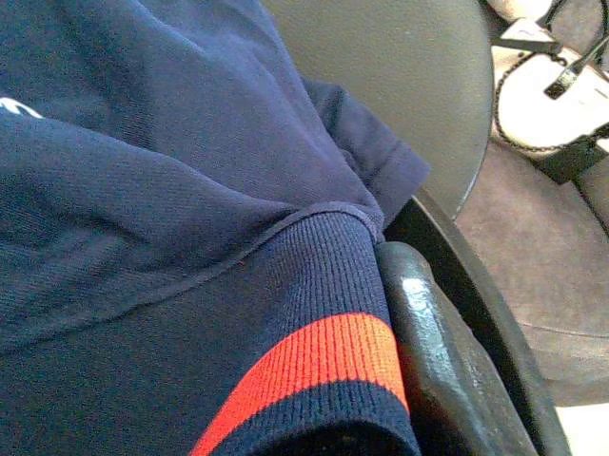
Question: At what distance from the camera does the surface at (594, 168) appear?
Answer: around 769 mm

Question: closest to cam between the surface at (239, 85) and the surface at (506, 265)?
Answer: the surface at (239, 85)

Question: Any idea how far the surface at (432, 202) is from the surface at (406, 308)?
Answer: around 109 mm

Question: Estimate the distance from the camera to the surface at (362, 173).
Answer: around 150 mm

Question: What's the range from the camera to the surface at (432, 202)?
Answer: around 167 mm

Question: Pick the nearer of the surface at (41, 414) and the surface at (406, 308).
Answer: the surface at (406, 308)

Question: How far is it from the surface at (239, 85) over to the surface at (506, 265)?
Answer: around 569 mm

Question: Can you measure the surface at (362, 173) to the surface at (41, 414)?
Answer: around 122 mm

